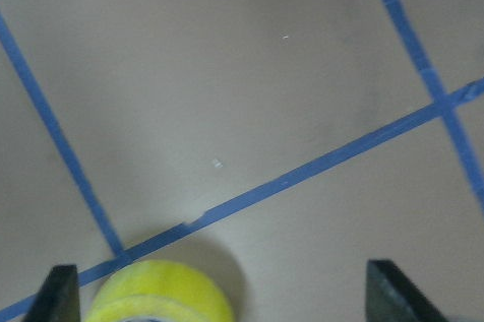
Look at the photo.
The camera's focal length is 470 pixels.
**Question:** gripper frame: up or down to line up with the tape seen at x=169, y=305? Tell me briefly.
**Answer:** Move down.

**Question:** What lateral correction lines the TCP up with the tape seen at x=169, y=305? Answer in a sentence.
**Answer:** Laterally, the tape seen at x=169, y=305 lies away from the gripper tips by 2.2 centimetres left.

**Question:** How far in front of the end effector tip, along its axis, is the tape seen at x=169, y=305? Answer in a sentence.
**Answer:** The tape seen at x=169, y=305 lies ahead of the gripper tips, along the gripper axis, by 12.7 centimetres.

